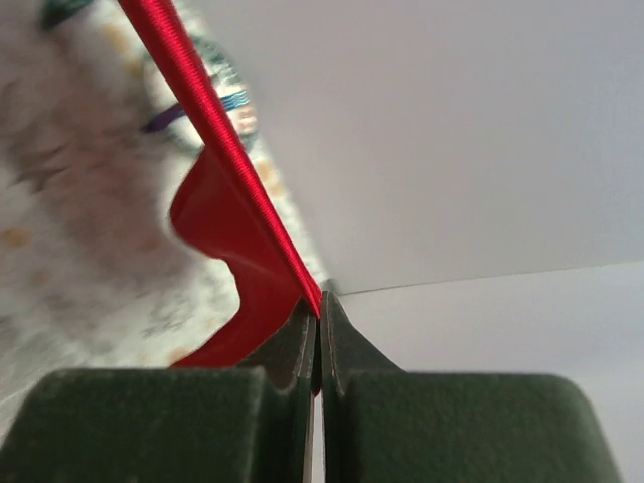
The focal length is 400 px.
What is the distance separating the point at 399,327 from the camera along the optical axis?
65.7 cm

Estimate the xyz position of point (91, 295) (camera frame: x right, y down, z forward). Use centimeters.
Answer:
(-25.4, 5.4, 43.0)

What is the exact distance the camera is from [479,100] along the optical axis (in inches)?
21.76

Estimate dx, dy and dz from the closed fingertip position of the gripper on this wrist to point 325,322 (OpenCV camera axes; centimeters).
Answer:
(0.2, 0.1, -4.3)

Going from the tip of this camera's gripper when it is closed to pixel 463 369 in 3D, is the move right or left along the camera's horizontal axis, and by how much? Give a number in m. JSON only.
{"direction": "right", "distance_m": 0.189}

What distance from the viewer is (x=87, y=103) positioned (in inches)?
18.16

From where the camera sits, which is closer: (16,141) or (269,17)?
(16,141)

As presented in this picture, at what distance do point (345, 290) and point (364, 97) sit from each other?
0.395 m

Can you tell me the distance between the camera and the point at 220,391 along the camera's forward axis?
0.033 metres

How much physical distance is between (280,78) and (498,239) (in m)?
0.448

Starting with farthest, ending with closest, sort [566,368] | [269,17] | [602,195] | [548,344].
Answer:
[269,17] > [602,195] > [548,344] > [566,368]

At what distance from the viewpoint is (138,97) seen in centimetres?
51.9

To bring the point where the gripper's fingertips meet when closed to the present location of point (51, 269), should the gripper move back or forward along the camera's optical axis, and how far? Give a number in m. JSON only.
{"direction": "forward", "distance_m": 0.253}

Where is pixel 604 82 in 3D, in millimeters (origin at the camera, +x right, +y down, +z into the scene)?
(350, -204, 486)

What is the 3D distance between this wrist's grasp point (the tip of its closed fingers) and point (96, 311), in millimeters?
379

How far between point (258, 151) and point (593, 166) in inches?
20.35

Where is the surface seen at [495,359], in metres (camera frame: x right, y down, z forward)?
(0.228, 0.150, 0.517)

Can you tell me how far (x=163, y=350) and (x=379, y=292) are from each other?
1.409ft

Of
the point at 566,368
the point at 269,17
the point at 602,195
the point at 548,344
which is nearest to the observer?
the point at 566,368

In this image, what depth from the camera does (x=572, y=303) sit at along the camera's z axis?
1.801 feet

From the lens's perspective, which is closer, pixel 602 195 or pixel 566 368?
pixel 566 368

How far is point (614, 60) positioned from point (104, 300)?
2.176 ft

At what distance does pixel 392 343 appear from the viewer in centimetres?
62.9

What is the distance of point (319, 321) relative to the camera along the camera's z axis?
0.109m

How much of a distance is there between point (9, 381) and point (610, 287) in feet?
2.356

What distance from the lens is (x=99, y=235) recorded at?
0.448 meters
